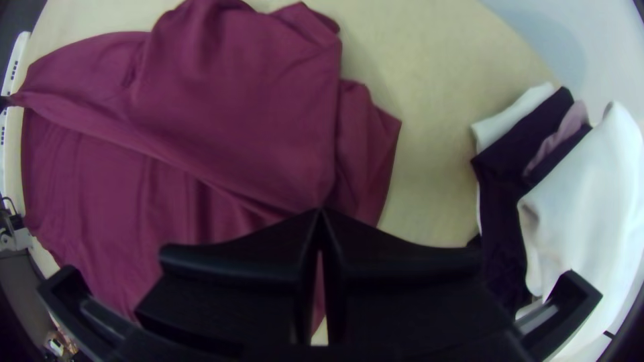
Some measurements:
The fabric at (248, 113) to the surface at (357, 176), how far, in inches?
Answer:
3.5
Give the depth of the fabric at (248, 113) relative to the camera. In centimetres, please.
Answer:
15.6
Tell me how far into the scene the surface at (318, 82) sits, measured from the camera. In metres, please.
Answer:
0.160
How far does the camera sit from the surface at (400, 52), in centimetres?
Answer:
17.8
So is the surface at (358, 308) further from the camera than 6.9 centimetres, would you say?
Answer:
No
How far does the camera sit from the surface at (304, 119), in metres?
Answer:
0.158
